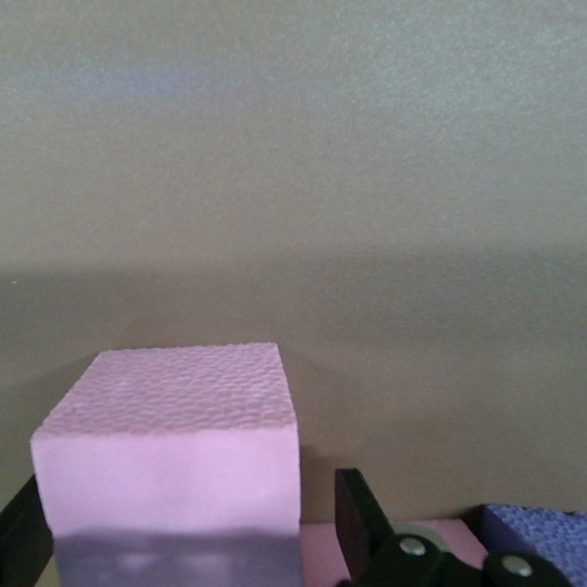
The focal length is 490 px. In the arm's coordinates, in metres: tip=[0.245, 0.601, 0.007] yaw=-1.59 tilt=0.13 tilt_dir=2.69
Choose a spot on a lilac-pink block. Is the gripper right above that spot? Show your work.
Lilac-pink block: pixel (166, 456)
Where the gripper would land: (202, 459)
Offset right in the image: about -0.001 m
Offset up in the image: about 0.039 m
Image right, in the arm's axes = (cos(yaw), sin(yaw)) = (cos(-1.59), sin(-1.59)) = (-0.019, -1.000)
Image up, in the arm's axes = (-sin(yaw), cos(yaw)) = (1.000, -0.019)
Move = offset right * image right + offset up * image up = -0.001 * (-0.019, -1.000) + 0.039 * (1.000, -0.019) = (0.039, 0.000) m
Goal = tip + move = (0.245, 0.601) + (0.039, 0.000) = (0.284, 0.601) m
Length of the move = sqrt(0.039^2 + 0.000^2) = 0.039 m
Lined up (within 0.02 m)? 0.039 >= 0.02, so no
